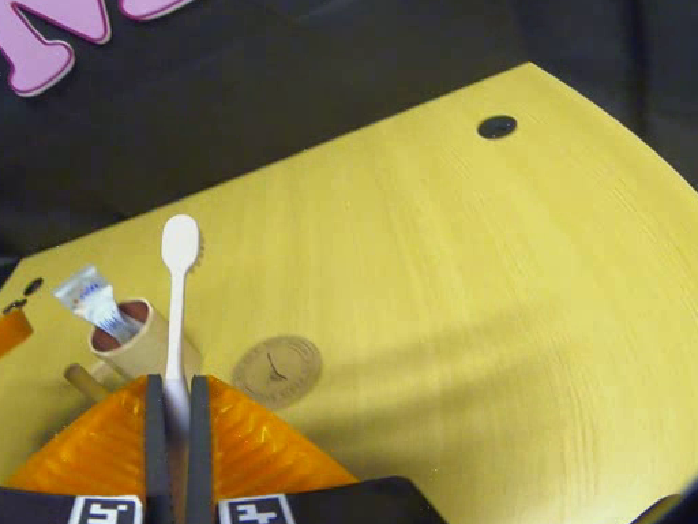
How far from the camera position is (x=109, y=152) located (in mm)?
589

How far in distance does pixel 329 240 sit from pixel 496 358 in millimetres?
255

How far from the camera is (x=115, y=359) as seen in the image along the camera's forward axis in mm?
335

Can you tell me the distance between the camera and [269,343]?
416mm

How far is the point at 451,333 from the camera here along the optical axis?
1.165ft

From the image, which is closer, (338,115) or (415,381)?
(415,381)

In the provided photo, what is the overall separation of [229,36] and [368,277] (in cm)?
38.8

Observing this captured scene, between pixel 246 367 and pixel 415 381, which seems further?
pixel 246 367

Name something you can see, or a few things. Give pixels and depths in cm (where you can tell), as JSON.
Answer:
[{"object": "cup", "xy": [141, 347], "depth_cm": 34.1}, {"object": "coaster", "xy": [277, 369], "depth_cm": 38.9}, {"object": "toothbrush", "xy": [179, 300]}]

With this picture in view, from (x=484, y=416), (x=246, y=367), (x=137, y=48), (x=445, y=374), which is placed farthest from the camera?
(x=137, y=48)

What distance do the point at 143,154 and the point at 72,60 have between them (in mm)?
209

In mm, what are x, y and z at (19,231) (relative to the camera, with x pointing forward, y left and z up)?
(684, 642, 51)

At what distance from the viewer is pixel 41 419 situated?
40.6 centimetres

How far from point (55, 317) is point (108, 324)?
12.48 inches

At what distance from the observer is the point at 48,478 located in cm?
7.0

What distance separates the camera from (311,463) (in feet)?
0.32

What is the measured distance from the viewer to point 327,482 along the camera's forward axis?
0.299ft

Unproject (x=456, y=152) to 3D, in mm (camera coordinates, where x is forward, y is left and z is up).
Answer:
(527, -142, 143)
